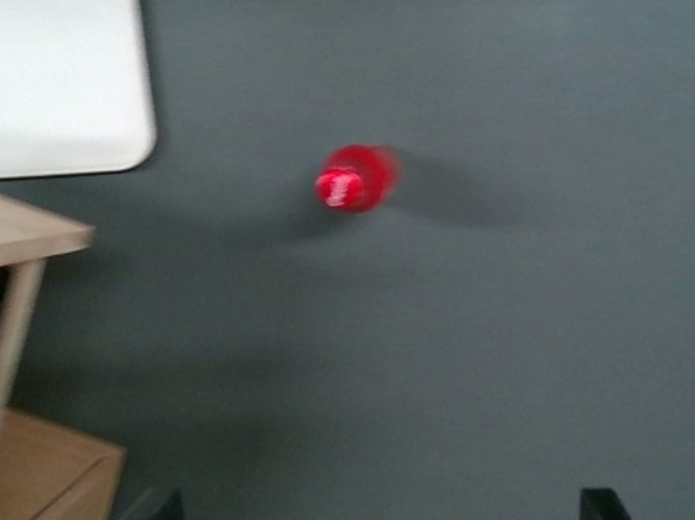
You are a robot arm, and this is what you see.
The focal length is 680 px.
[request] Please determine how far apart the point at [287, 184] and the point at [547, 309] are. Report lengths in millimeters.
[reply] 266
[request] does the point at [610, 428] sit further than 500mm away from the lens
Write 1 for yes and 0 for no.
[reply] 1
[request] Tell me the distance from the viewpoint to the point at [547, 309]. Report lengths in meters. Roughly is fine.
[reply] 0.61
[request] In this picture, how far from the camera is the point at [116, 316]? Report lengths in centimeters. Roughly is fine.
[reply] 66
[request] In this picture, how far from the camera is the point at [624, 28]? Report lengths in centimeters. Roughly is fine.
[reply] 56
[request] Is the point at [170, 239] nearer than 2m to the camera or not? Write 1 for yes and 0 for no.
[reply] 1
